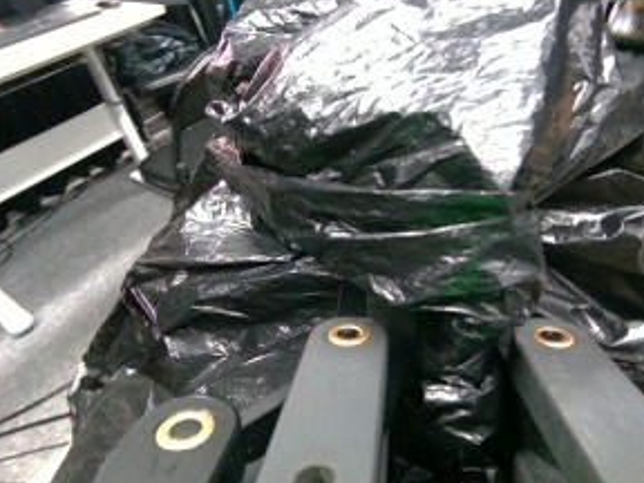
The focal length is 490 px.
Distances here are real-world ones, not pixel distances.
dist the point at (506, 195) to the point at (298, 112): 0.04 m.
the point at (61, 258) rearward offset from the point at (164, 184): 0.55 m.
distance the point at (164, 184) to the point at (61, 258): 0.80 m.
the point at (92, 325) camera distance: 1.65 m.
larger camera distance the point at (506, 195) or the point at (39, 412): The point at (39, 412).
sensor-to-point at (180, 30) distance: 2.24 m.
